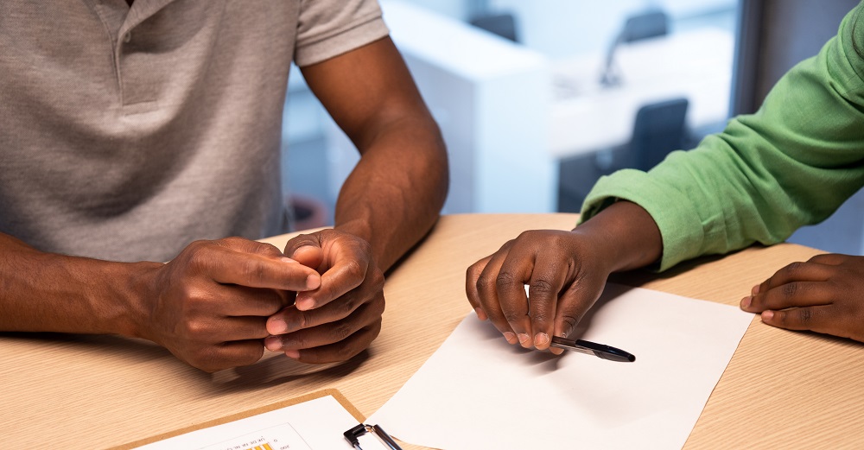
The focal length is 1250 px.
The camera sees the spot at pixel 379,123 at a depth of 143.3 cm.
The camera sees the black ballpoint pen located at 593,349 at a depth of 103.1 cm.
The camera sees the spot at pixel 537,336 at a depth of 104.9 cm.
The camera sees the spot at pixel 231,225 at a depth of 147.9 cm.
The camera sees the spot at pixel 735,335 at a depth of 110.1 cm.
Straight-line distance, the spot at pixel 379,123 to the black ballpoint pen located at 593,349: 49.7 cm.
